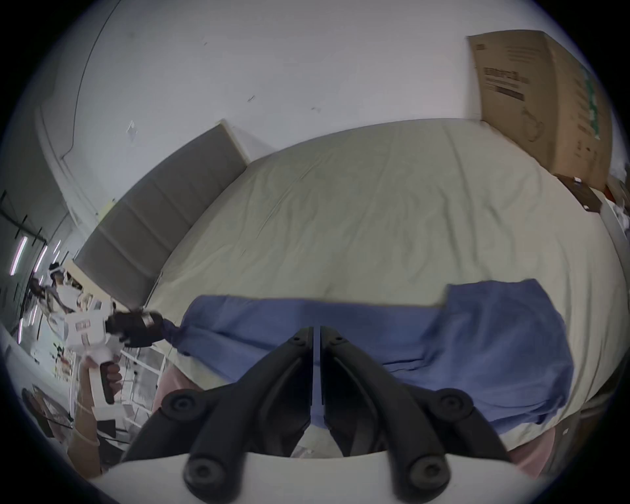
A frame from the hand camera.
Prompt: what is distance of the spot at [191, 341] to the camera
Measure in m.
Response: Roughly 0.288 m

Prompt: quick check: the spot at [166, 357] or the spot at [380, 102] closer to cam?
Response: The spot at [166, 357]

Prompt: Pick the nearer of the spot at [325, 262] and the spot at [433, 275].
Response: The spot at [433, 275]

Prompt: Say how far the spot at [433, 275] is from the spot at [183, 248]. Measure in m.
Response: Roughly 0.824 m

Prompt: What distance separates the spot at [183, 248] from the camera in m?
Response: Roughly 0.647 m

